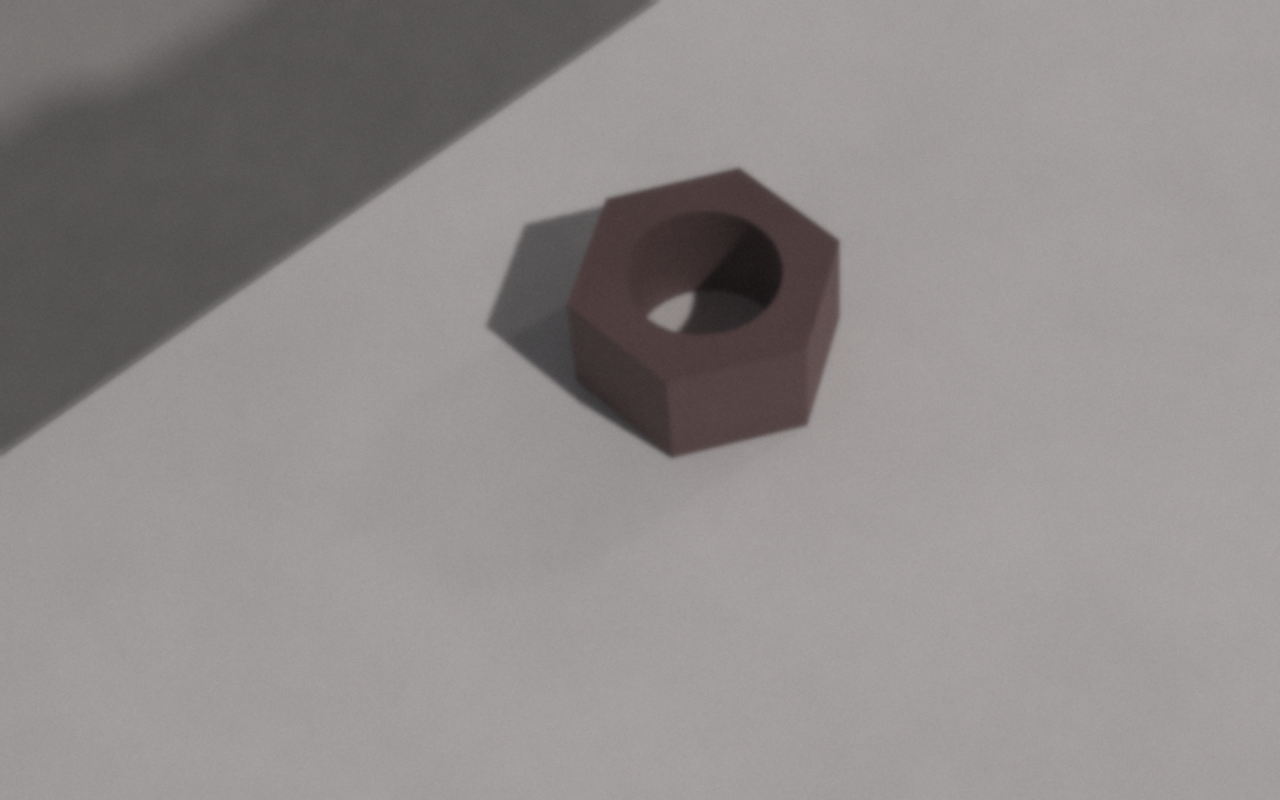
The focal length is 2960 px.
> How far from the camera would you say the nut at (697, 255) is? Round it. Don't use digits.
Forty-eight centimetres
> The spot at (598, 389) to the nut at (697, 255), how far? Round it. Don't use digits.
Three centimetres
> Tell me the distance from the viewpoint to the spot at (642, 236). Round it. Don't use digits.
Forty-seven centimetres
> From this vantage point, how far off is the spot at (811, 338)? Round it. Don't use digits.
Forty-six centimetres
> How far does the spot at (942, 500) lie from the point of view of this shot? Round it. Don't use digits.
Forty-six centimetres
> What's the as-the-crow-flies distance from the spot at (642, 236) to the spot at (942, 500)? Round it. Don't use digits.
Six centimetres
> What is the distance between the camera and the spot at (520, 174)? Round it. Don't use digits.
Fifty centimetres
> Estimate how far from the lens the spot at (598, 389) is. Round it. Don't use digits.
Forty-seven centimetres
